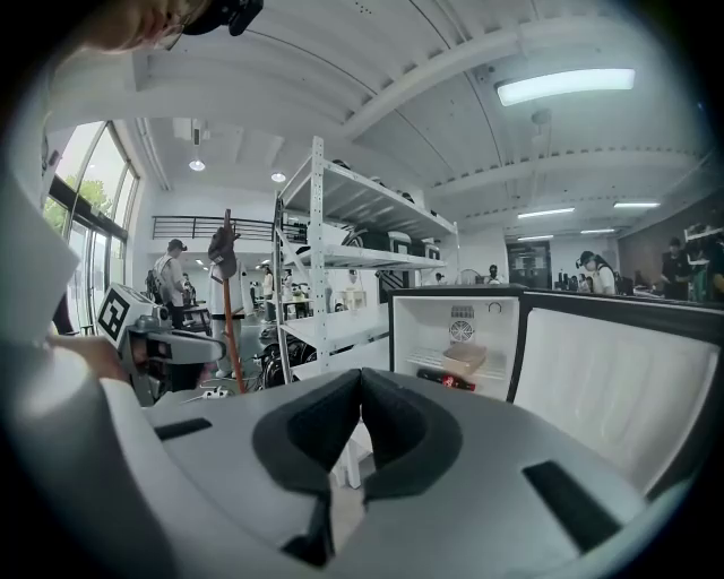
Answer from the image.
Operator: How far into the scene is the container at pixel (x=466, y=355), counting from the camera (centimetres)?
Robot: 47.4 centimetres
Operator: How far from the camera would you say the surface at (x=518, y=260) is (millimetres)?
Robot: 3959 millimetres
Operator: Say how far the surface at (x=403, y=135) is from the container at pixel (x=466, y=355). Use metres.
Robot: 2.202 metres
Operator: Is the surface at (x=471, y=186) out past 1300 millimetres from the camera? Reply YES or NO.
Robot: YES
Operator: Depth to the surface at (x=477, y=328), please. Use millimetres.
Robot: 559 millimetres
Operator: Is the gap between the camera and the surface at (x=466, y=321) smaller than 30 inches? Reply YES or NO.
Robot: YES
